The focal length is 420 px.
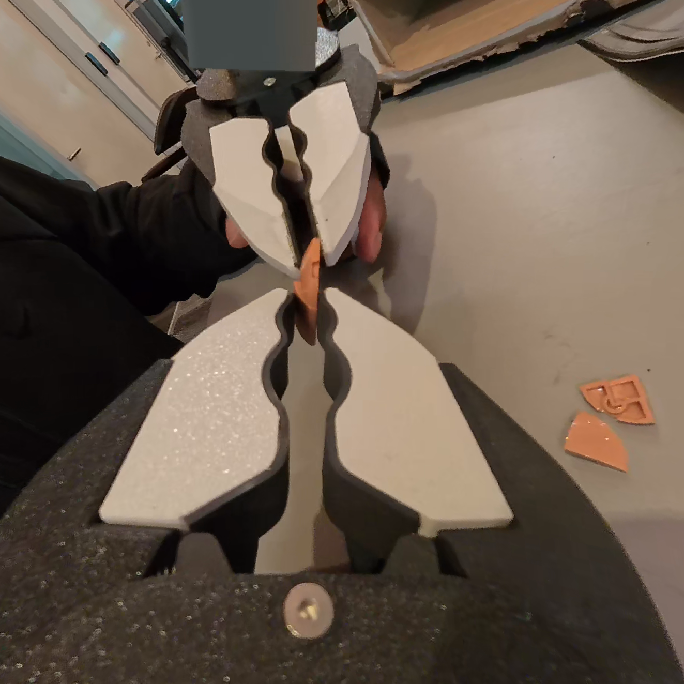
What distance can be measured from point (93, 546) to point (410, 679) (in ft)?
0.15

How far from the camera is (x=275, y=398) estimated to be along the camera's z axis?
9.1 centimetres

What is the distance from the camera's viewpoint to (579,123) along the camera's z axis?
22.4 cm

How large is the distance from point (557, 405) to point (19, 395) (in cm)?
25.5

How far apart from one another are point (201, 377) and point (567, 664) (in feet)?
0.24

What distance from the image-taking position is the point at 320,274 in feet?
0.93

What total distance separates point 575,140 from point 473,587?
23.4cm

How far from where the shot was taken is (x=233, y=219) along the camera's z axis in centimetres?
15.5

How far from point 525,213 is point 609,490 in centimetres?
13.3

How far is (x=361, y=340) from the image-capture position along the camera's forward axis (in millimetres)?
103

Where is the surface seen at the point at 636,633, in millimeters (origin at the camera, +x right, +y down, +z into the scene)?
(36, 36, 57)

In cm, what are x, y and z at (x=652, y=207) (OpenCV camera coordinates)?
(12.3, -5.5, 17.6)

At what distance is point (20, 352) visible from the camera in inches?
8.82

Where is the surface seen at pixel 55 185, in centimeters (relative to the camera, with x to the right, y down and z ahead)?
(-24.4, -13.3, 32.5)

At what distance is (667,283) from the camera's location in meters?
0.16

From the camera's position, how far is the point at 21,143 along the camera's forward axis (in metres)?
1.98

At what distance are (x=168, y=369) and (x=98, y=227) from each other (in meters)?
0.33

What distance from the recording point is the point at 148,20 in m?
1.41
